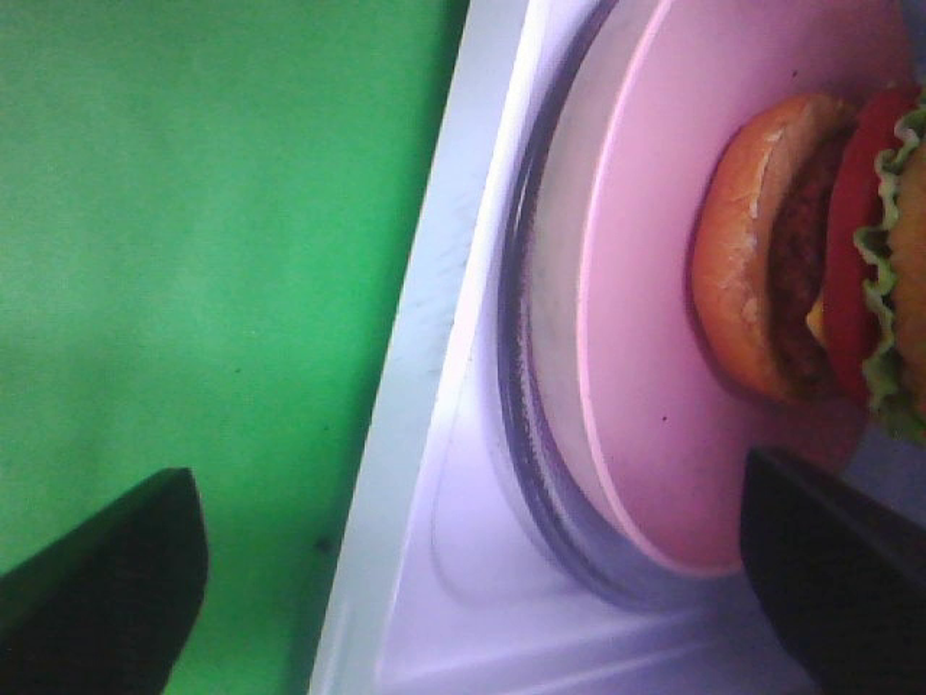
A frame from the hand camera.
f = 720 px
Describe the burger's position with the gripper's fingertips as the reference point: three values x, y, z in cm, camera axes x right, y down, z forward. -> 9.5, -4.8, 8.2
